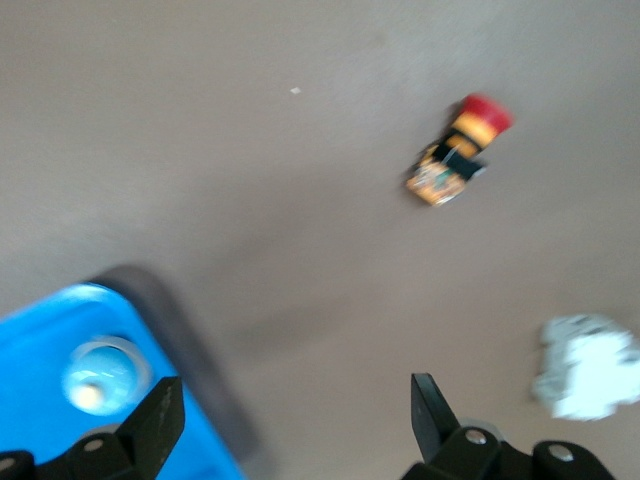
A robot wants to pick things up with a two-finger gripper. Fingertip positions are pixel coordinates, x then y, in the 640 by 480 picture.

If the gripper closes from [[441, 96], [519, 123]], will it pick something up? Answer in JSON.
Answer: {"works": true}

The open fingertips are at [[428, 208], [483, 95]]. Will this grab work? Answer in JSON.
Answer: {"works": true}

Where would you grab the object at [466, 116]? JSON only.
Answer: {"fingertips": [[421, 131], [481, 175]]}

